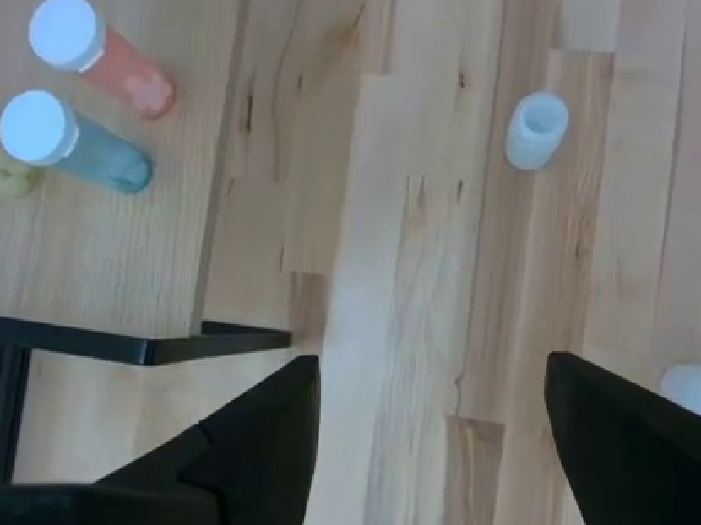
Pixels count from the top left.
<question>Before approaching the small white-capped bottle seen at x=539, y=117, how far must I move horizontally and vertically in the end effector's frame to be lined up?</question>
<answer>82 mm to the right / 38 mm up.</answer>
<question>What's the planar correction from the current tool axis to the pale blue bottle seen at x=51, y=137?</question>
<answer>130 mm to the left / 38 mm up.</answer>
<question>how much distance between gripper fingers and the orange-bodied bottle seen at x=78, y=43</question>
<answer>184 mm.</answer>
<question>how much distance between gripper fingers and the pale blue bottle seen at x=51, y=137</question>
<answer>173 mm.</answer>
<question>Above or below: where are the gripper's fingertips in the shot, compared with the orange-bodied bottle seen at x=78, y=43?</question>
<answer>Below.</answer>
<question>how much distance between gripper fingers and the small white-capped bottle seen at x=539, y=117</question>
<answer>256 mm.</answer>
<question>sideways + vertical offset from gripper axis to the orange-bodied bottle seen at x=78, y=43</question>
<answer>121 mm to the left / 71 mm up.</answer>
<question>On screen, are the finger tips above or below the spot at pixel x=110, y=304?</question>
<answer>Below.</answer>
